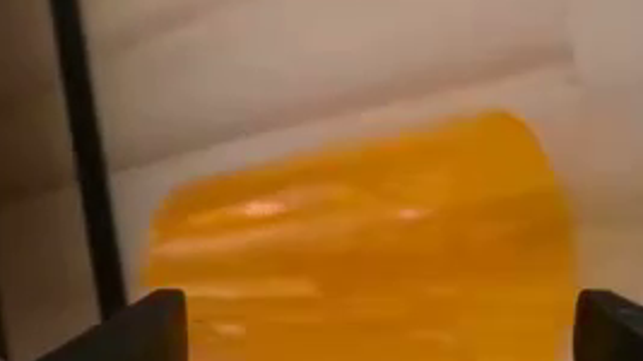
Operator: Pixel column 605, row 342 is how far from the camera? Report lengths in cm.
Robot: ~9.7 cm
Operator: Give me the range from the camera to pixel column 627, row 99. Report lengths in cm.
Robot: ~13.7 cm
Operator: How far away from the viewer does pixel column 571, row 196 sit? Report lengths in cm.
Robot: ~14.3 cm
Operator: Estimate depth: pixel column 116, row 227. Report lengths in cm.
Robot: ~21.8 cm
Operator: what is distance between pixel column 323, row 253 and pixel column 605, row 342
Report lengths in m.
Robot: ~0.077 m
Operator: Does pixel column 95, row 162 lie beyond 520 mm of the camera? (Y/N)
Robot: N
